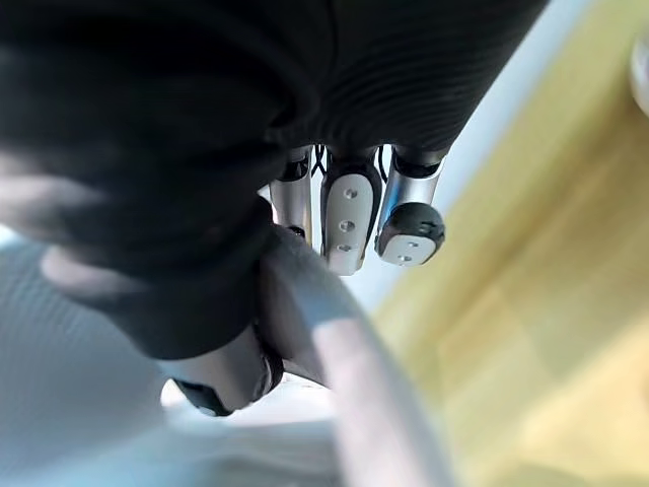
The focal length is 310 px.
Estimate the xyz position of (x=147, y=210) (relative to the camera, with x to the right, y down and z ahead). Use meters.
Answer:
(-0.025, -0.007, 0.045)

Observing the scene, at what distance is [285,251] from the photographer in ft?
0.250

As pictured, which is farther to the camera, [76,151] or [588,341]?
[588,341]

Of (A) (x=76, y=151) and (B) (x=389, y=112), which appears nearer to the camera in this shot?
(A) (x=76, y=151)

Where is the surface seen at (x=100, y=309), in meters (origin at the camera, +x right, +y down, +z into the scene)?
(-0.037, 0.009, 0.053)

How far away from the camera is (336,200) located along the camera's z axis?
0.099 m

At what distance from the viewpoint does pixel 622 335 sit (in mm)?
160

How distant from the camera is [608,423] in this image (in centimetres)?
16.1

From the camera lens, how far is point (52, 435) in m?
0.139

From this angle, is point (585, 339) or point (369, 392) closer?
point (369, 392)

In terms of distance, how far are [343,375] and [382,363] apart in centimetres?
1.1

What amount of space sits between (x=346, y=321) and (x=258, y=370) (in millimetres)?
27

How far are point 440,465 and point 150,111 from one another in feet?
0.291

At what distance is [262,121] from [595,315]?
21.8 cm

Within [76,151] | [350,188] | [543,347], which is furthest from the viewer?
[543,347]

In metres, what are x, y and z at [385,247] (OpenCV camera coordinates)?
(0.026, -0.003, 0.113)

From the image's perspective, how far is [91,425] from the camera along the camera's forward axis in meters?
0.148

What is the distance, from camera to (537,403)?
7.35 inches

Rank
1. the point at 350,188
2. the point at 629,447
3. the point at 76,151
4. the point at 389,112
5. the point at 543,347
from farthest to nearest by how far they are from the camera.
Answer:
the point at 543,347 → the point at 629,447 → the point at 350,188 → the point at 389,112 → the point at 76,151

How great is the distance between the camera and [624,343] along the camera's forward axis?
0.159 m

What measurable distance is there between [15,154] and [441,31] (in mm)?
61

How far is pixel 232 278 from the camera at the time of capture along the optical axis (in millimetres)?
61
